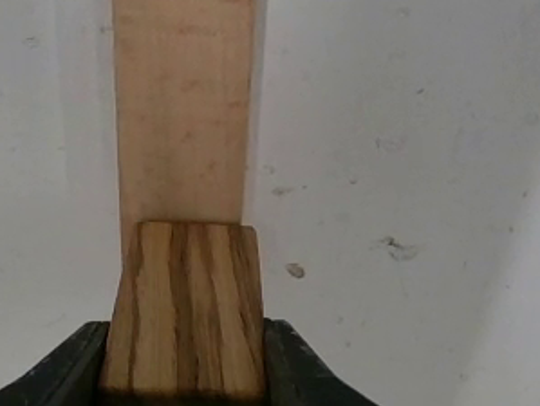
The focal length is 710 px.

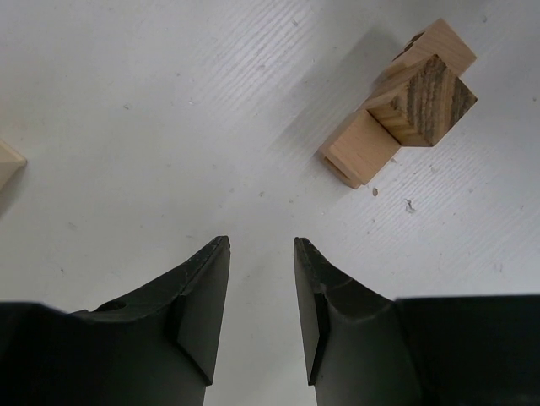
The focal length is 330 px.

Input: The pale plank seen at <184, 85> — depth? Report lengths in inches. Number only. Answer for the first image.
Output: 6.1
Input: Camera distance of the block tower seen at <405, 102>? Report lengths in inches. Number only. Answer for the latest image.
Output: 5.8
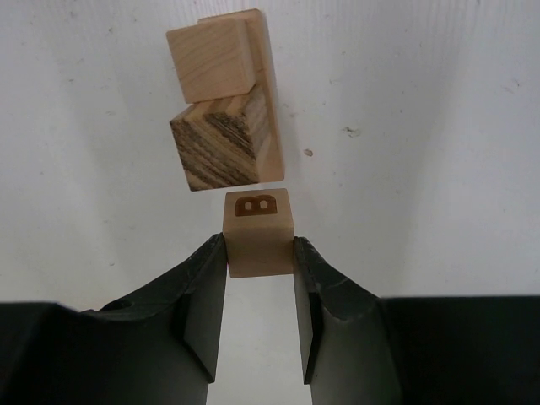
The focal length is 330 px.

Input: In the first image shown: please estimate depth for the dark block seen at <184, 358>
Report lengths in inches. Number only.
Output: 4.9
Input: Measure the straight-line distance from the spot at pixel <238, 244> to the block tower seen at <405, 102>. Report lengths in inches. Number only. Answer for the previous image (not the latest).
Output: 5.5
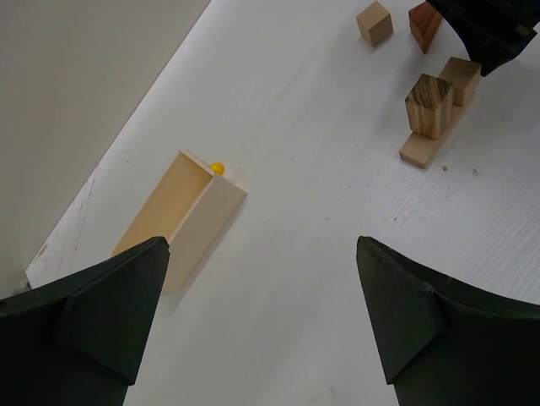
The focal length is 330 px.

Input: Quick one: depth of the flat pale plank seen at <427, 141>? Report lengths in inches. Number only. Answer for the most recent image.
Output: 13.4
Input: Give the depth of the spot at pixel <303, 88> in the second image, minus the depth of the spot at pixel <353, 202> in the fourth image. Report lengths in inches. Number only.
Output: -6.3
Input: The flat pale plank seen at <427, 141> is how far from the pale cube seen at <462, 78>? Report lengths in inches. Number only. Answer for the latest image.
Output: 2.5
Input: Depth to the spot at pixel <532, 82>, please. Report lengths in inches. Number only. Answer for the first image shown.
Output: 6.7
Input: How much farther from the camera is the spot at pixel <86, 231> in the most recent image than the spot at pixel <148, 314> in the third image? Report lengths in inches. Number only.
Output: 19.9
